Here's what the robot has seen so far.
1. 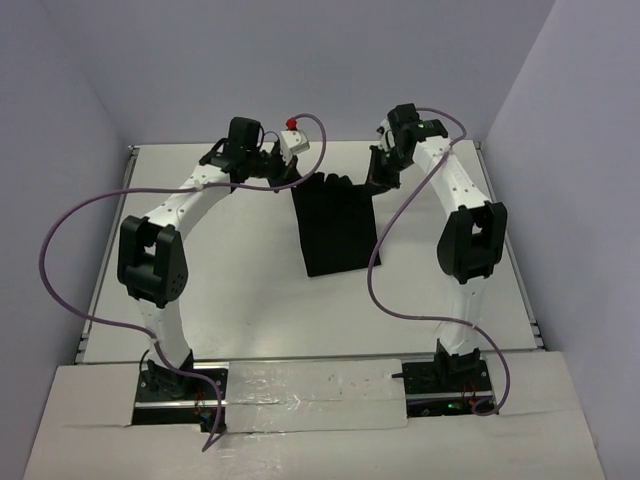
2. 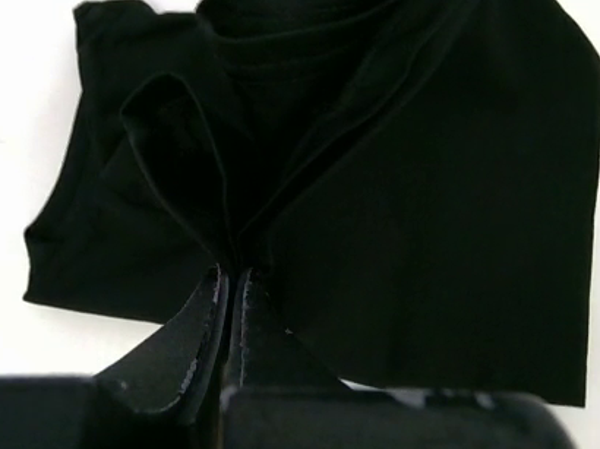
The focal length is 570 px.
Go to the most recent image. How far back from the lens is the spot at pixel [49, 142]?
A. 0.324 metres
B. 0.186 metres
A
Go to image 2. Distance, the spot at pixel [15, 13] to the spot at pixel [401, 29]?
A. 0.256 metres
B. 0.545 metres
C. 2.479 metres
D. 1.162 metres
A
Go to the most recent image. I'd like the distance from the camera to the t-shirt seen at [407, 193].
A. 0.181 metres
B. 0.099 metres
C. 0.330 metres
C
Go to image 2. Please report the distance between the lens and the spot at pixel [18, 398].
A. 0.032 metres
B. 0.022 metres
A
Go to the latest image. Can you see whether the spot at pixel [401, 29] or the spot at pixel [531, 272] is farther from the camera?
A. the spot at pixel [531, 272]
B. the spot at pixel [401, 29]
A
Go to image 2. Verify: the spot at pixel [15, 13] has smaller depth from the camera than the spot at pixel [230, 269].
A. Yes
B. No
B
